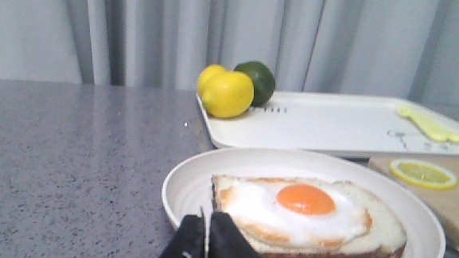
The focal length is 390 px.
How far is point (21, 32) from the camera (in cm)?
64.6
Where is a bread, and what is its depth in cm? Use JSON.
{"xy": [382, 244], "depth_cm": 26.2}
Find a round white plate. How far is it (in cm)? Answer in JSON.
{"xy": [187, 185], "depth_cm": 32.7}
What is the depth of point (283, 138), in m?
0.500
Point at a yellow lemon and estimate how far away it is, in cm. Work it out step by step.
Location: (228, 91)
Endpoints: (202, 94), (253, 94)
Size in the image = 253 - 202 = 51 px
Physical size ≈ 7.3 cm
Depth = focal length * physical size / size in the image = 390 * 7.3 / 51 = 55.8 cm
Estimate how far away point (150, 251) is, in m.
0.263
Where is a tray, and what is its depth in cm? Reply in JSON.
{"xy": [337, 125], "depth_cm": 57.2}
